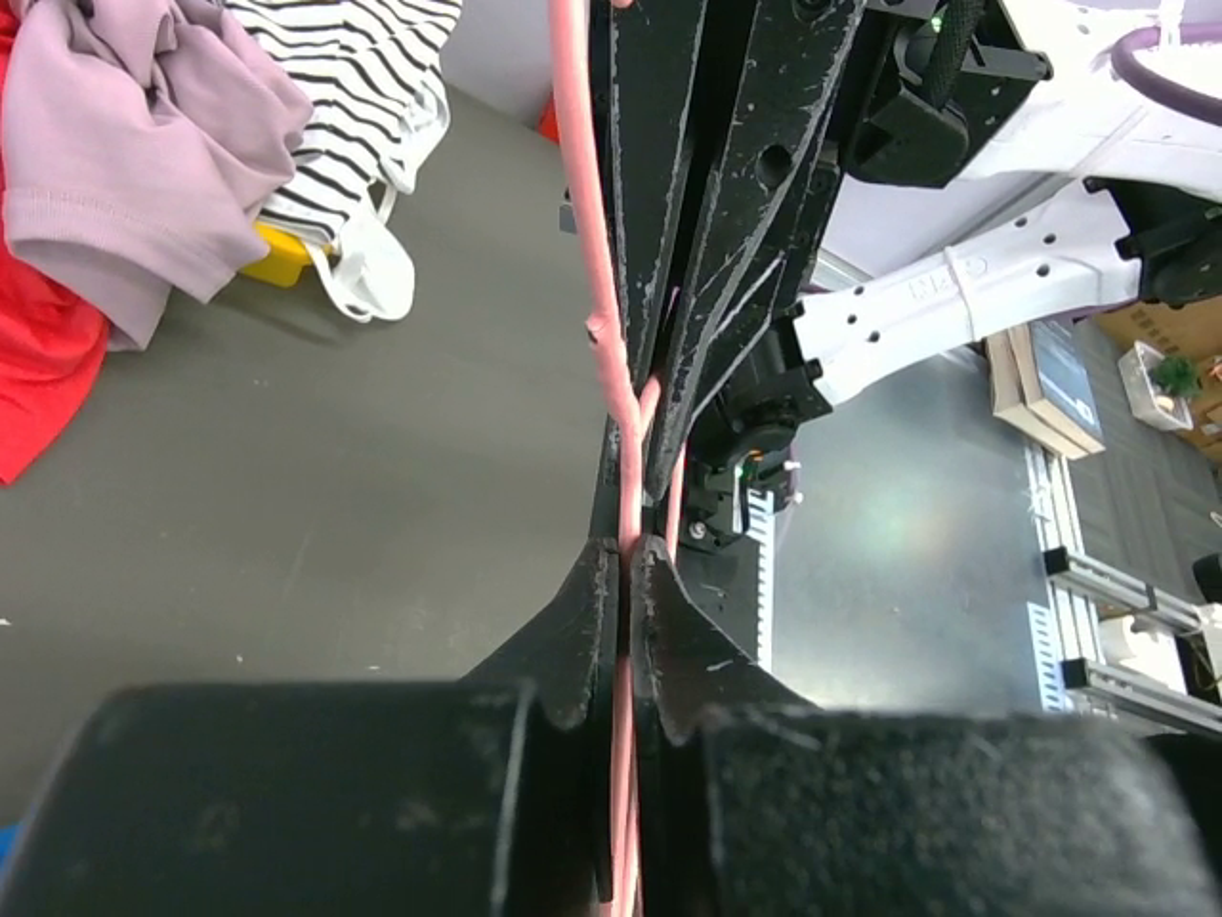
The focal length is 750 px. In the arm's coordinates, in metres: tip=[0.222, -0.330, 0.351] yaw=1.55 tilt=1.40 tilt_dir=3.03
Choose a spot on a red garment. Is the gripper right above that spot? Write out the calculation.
Red garment: pixel (52, 335)
Going straight down, the gripper lands at: (345, 751)
Gap right in the image ≈ -0.192 m
Gap up in the image ≈ 0.188 m
Image right, in the arm's axes = (cos(yaw), sin(yaw)) = (cos(1.55), sin(1.55)) = (0.021, 1.000)
Image up, in the arm's axes = (-sin(yaw), cos(yaw)) = (-1.000, 0.021)
Move = gap right × image right + gap up × image up = -0.192 × (0.021, 1.000) + 0.188 × (-1.000, 0.021) = (-0.192, -0.188) m
Goal = tip + move = (0.222, -0.330) + (-0.192, -0.188) = (0.030, -0.518) m
Length of the move = √((-0.192)² + (-0.188)²) = 0.269 m
Lined up (within 0.02 m)? 0.269 ≥ 0.02, so no
